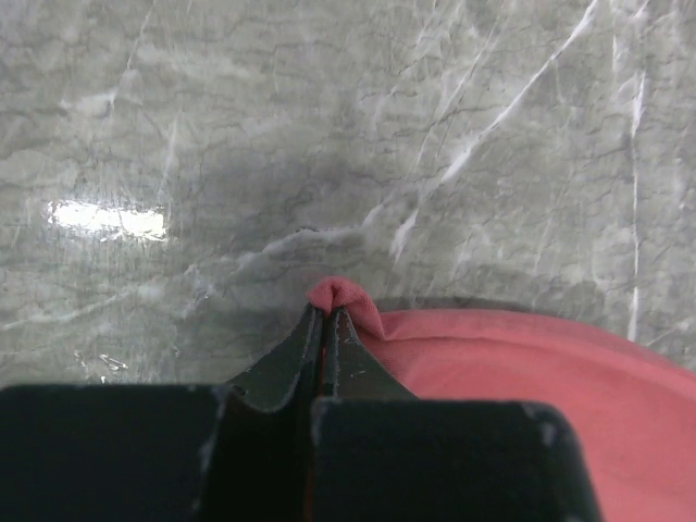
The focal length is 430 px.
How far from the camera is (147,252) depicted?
0.497 ft

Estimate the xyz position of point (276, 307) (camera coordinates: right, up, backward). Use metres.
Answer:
(-0.027, -0.017, -0.167)

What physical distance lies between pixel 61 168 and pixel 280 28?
9.2cm

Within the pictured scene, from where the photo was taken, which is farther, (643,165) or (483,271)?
(643,165)

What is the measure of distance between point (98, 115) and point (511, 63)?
0.170 metres

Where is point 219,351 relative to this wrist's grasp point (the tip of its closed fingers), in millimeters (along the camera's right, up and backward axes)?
(-43, -16, -13)

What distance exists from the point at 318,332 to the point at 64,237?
0.318 feet

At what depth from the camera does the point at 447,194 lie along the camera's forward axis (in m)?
0.186

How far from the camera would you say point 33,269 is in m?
0.141

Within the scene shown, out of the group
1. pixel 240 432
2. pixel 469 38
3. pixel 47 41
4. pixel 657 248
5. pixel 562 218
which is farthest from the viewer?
pixel 657 248

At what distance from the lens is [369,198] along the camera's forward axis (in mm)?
175

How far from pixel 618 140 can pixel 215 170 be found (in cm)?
19.5

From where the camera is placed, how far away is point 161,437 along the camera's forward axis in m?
0.031

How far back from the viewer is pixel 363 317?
167mm

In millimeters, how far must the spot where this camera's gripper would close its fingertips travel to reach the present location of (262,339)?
34

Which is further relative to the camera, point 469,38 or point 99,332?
point 469,38

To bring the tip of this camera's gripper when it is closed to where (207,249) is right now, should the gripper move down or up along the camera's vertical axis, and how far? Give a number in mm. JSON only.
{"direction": "up", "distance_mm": 23}

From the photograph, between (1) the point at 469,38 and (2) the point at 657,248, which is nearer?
(1) the point at 469,38

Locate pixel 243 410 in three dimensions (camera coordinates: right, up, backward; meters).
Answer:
(-0.010, -0.014, -0.041)

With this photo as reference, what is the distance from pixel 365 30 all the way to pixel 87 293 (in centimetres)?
14.4

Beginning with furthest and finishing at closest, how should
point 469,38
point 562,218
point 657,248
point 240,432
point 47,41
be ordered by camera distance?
point 657,248 > point 562,218 > point 469,38 > point 47,41 > point 240,432

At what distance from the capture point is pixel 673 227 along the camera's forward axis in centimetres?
22.9

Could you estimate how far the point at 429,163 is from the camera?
0.596ft

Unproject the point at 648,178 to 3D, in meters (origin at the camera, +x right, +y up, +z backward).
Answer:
(0.158, 0.044, -0.220)

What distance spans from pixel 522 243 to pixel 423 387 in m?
0.082

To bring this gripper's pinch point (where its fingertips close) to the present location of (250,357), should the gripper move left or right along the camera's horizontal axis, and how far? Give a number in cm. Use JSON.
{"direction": "left", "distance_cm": 3.2}

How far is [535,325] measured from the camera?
20.2 centimetres
